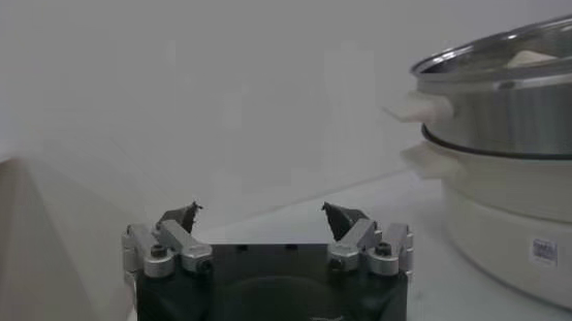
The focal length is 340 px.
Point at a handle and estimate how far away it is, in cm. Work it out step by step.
Location: (433, 164)
Endpoints: (423, 178), (439, 151)
Size in the image = √((439 - 423)² + (178 - 151)²) = 31 px
Actual size ≈ 3.4 cm
Distance from the camera = focal length · actual size / size in the image = 340 · 3.4 / 31 = 37.3 cm
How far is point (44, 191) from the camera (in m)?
0.693
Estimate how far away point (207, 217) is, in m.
0.698
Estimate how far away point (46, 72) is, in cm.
63.9
